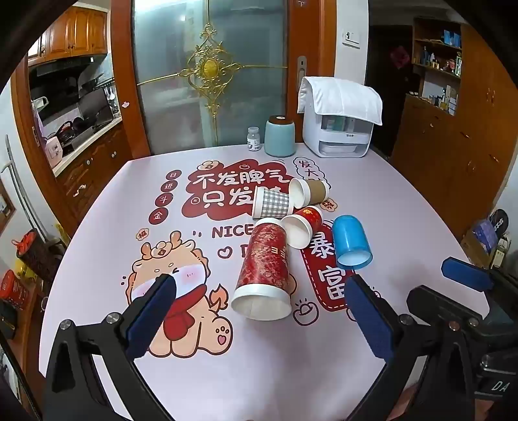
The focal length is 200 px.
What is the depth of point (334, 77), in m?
0.63
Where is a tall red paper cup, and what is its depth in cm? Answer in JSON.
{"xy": [264, 269], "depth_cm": 28.4}
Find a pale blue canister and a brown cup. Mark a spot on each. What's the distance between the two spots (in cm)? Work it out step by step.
Pale blue canister: at (280, 136), depth: about 64.6 cm
Brown cup: at (309, 192), depth: about 45.5 cm
Offset in the image plane: about 22.8 cm
Depth offset = 64.6 - 45.5 = 19.1 cm
Distance = sqrt(offset in the image plane^2 + depth offset^2) = sqrt(22.8^2 + 19.1^2) = 29.7 cm
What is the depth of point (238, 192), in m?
0.55
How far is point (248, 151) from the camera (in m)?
0.74
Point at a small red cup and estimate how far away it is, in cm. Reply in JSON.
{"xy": [303, 227], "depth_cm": 36.5}
